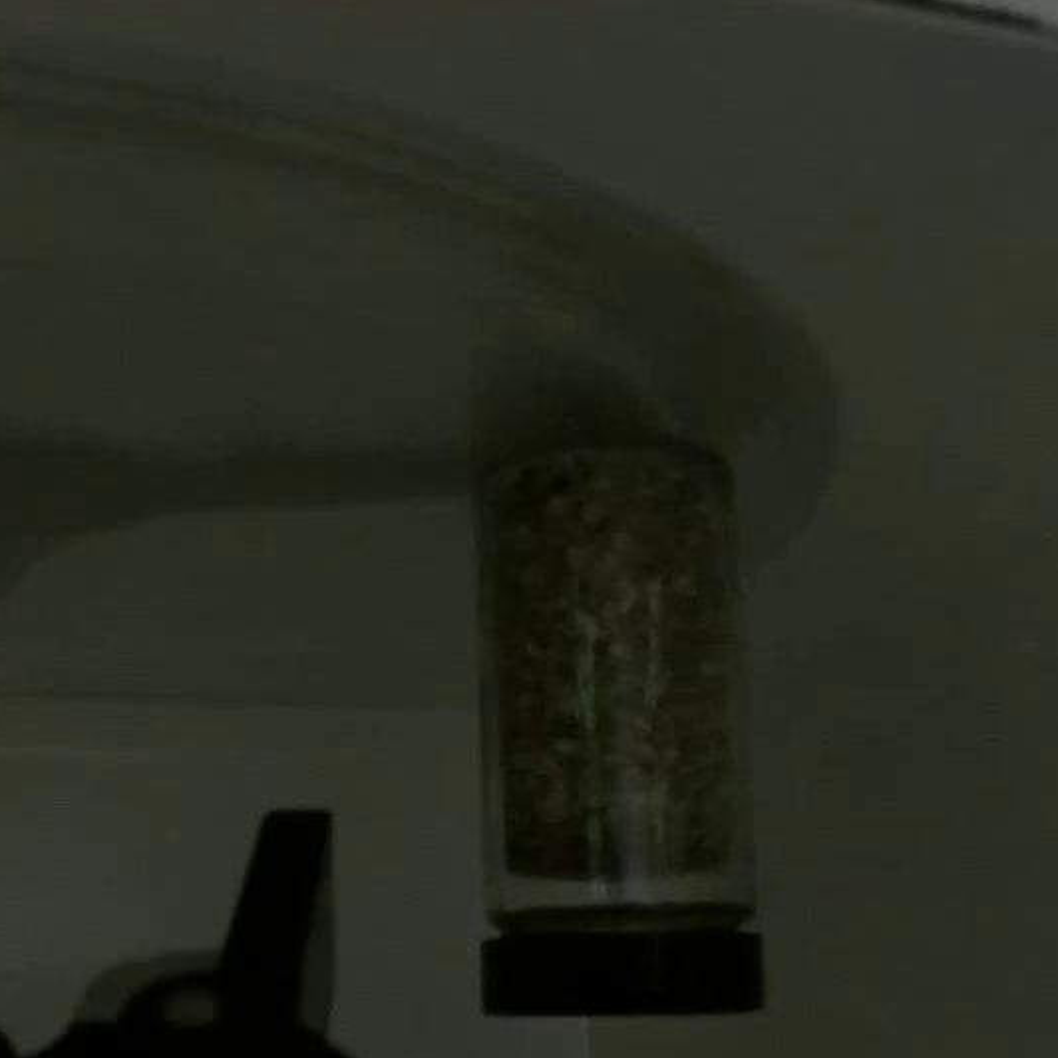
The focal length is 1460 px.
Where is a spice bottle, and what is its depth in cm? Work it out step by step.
Location: (619, 673)
Edges: (612, 448), (623, 1011)
Size in the image = √((623 - 612)² + (1011 - 448)²) = 563 px
Real size ≈ 8.4 cm
Depth = focal length · real size / size in the image = 1460 · 8.4 / 563 = 21.8 cm
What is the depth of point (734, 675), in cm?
22.8
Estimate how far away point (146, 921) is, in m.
0.43
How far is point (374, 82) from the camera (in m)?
0.14
